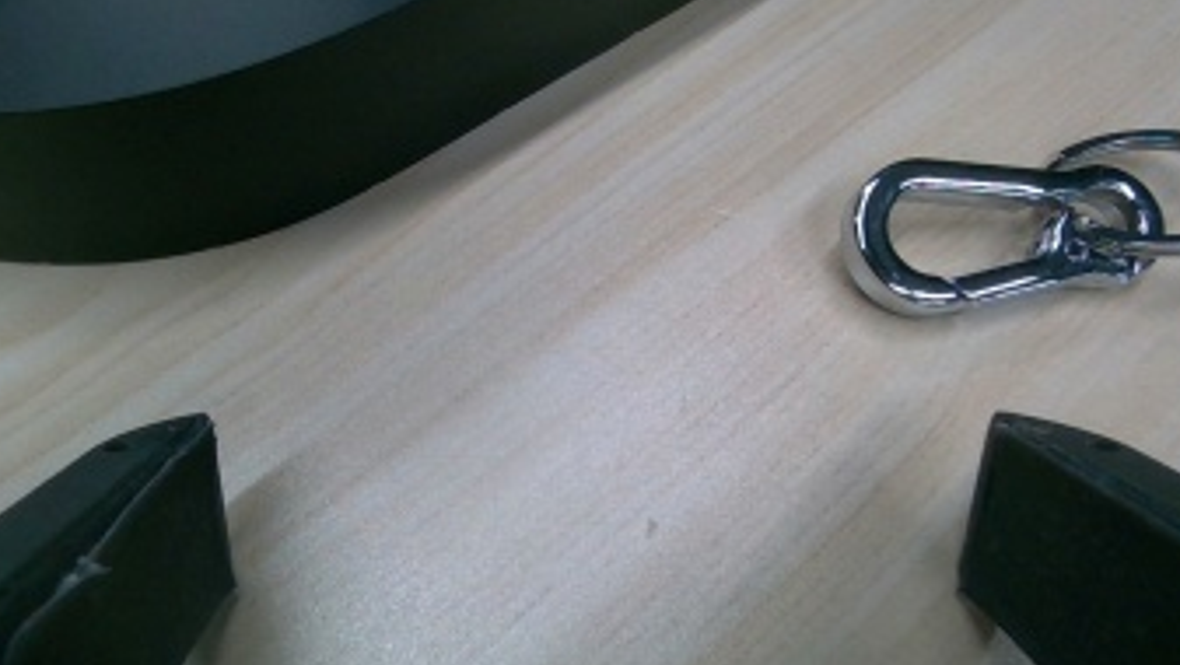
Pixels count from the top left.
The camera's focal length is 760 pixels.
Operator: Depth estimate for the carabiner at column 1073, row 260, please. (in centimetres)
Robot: 11.3 centimetres
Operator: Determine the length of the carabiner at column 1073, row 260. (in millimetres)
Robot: 39 millimetres
